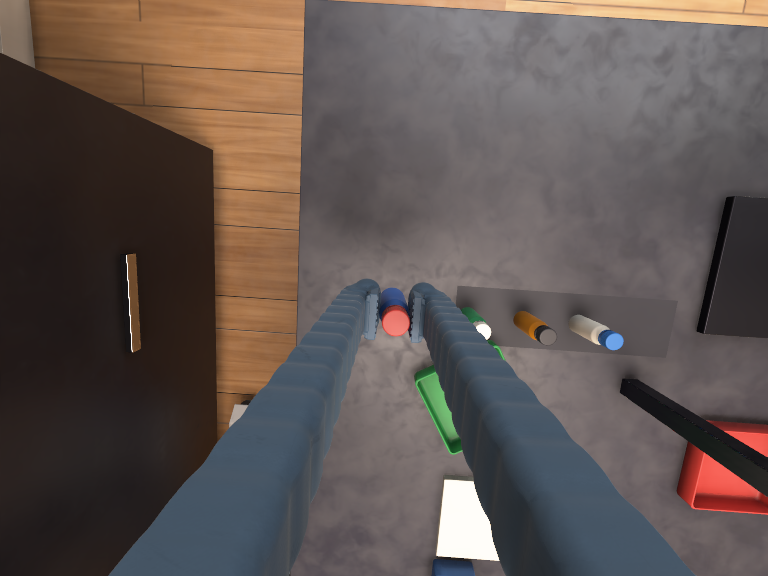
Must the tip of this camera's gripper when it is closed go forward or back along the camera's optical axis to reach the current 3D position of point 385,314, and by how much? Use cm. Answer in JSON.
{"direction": "back", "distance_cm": 3.9}

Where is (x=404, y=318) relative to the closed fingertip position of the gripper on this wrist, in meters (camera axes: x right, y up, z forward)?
(0.007, -0.005, -0.039)

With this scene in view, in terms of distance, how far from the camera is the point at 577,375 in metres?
0.51

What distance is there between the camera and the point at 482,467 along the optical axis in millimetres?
106

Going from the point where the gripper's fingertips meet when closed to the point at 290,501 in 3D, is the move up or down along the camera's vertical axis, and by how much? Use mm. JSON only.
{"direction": "down", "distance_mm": 29}

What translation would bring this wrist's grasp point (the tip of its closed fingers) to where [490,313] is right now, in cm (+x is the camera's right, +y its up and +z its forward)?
(14.7, -1.9, 19.7)

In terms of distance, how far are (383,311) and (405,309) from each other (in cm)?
2.0

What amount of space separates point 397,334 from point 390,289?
0.253 feet

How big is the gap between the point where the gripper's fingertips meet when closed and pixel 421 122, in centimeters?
29.0

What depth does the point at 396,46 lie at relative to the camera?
1.459ft

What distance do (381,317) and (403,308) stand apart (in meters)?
0.02

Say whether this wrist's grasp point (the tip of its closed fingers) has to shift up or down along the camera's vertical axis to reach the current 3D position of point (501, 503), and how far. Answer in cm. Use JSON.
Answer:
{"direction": "down", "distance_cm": 3.7}

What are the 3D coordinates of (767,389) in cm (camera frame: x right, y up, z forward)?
(57.1, -15.1, 51.0)

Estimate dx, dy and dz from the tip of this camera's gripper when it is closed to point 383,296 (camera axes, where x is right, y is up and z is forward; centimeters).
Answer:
(-0.9, 1.1, 1.5)

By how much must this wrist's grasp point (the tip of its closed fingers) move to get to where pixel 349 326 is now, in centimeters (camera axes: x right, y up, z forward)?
(-2.8, -0.3, -11.3)

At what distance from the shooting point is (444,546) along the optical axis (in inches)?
21.71

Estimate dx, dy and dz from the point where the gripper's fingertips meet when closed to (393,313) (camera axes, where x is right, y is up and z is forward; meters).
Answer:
(-0.001, -0.001, -0.040)

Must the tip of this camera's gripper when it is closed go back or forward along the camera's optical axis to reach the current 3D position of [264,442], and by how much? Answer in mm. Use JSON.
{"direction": "back", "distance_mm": 219}

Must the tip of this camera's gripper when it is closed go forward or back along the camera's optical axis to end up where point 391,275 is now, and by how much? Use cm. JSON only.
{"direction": "forward", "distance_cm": 19.1}

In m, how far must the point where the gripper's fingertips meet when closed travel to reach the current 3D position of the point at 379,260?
0.20
